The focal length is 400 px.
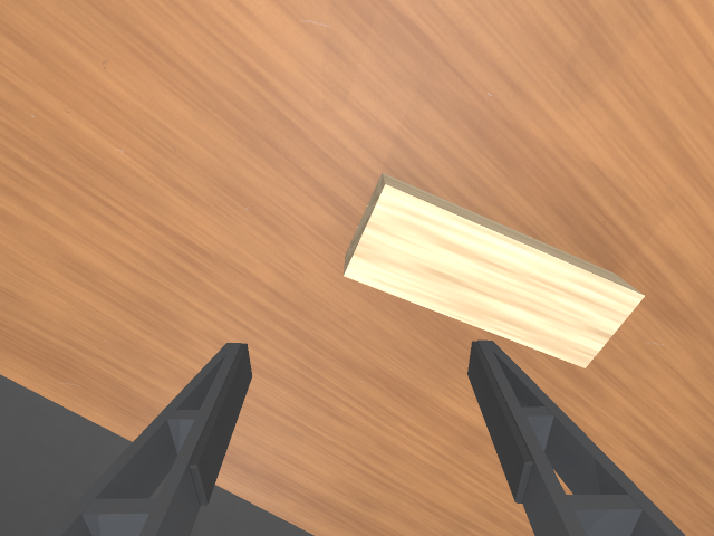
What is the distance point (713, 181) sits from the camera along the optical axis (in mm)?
144

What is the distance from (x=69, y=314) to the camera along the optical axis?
168 millimetres

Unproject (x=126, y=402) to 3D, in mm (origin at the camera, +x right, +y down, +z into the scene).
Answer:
(-109, 64, 188)

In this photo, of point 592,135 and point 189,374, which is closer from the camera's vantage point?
point 592,135

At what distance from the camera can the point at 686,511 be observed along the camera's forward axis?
219mm

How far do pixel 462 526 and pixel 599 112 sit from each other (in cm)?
22.0

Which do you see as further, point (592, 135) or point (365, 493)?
point (365, 493)

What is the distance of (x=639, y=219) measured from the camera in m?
0.150

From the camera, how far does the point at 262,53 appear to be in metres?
0.127

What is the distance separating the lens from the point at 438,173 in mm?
143

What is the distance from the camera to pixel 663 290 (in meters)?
0.162

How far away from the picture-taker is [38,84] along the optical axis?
0.131 meters

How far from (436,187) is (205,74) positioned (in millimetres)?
87

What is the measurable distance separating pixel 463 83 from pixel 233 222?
0.311 feet

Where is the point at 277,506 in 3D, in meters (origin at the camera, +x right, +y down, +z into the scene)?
(-0.044, 0.131, 0.219)

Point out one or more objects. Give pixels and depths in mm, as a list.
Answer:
- block [485, 274]: 139 mm

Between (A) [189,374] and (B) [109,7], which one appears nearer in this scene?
(B) [109,7]

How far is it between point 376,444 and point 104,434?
1.250m
